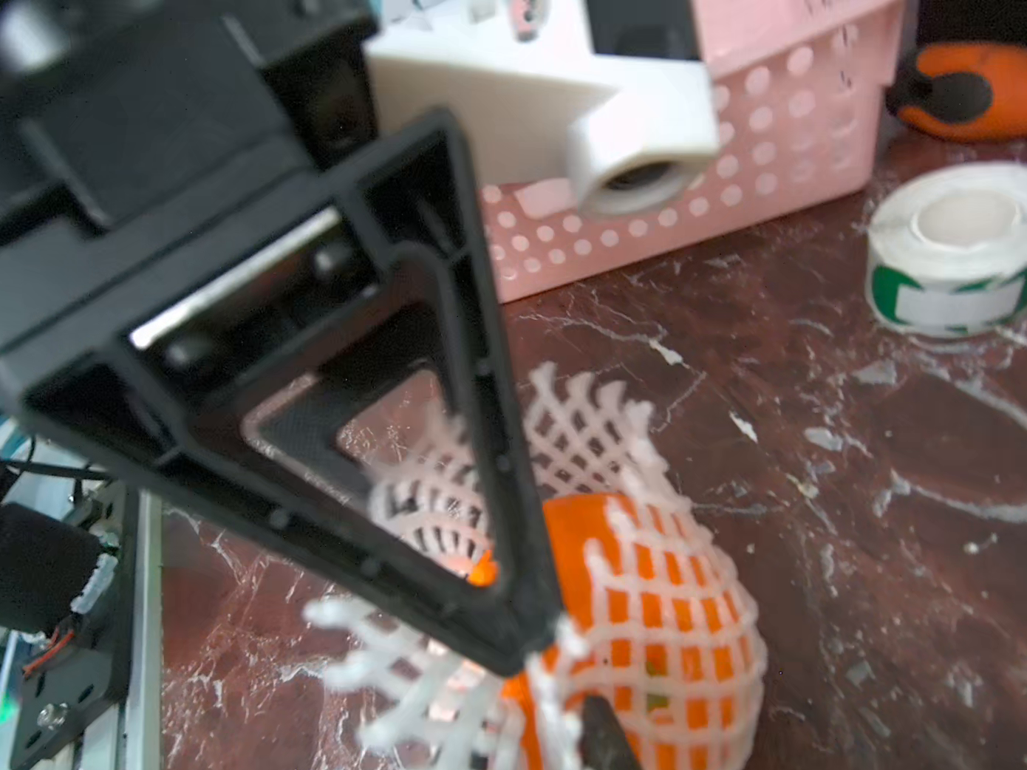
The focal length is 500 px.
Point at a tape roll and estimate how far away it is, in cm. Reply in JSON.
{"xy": [968, 232], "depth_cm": 17.4}
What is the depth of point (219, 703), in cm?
24.5
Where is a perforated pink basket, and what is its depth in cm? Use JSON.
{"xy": [801, 60], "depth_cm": 18.9}
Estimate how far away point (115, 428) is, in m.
0.06
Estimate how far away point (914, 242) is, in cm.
17.7
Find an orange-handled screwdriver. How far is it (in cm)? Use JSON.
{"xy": [968, 90], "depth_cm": 20.5}
